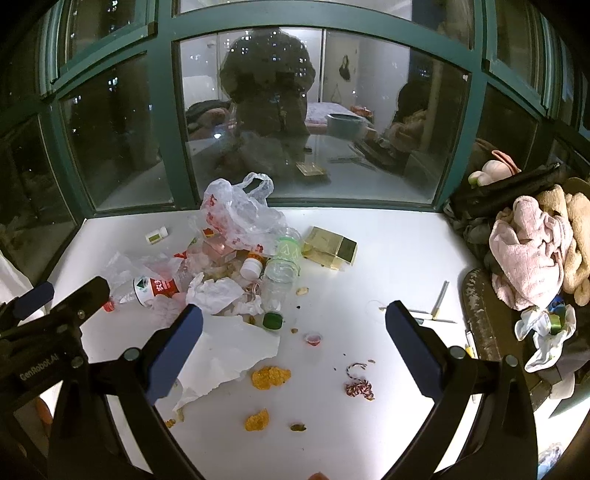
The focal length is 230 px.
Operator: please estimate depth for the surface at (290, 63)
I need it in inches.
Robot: 15.4 inches.
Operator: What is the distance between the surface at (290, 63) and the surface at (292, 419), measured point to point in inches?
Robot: 27.0 inches.
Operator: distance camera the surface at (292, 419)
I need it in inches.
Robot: 10.5 inches.
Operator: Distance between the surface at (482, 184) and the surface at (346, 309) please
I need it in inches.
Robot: 21.8 inches.
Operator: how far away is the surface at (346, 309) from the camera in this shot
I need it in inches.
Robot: 16.4 inches.
